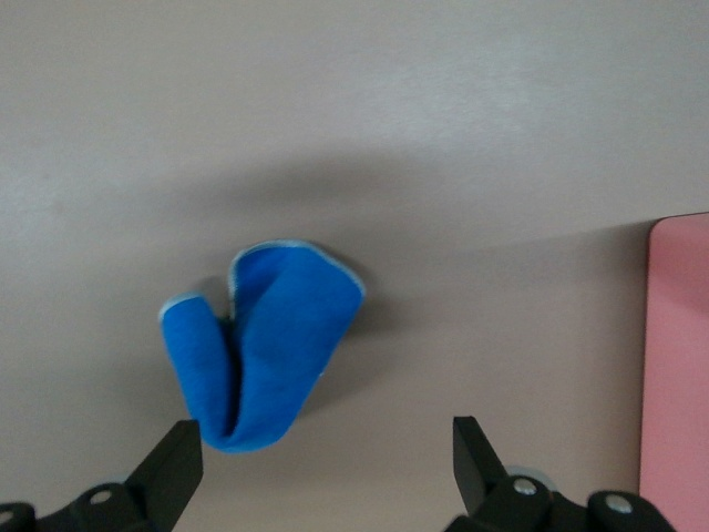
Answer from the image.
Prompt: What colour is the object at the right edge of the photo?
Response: Pink

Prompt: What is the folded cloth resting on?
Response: The cloth is resting on a plain, pale greyish surface.

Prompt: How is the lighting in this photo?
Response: Fairly dim, with soft shadows

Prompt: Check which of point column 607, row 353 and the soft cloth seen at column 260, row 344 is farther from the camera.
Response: Point column 607, row 353.

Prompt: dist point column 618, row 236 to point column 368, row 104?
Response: ~0.195 m.

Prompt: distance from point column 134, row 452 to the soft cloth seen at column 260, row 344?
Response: ~0.204 m.

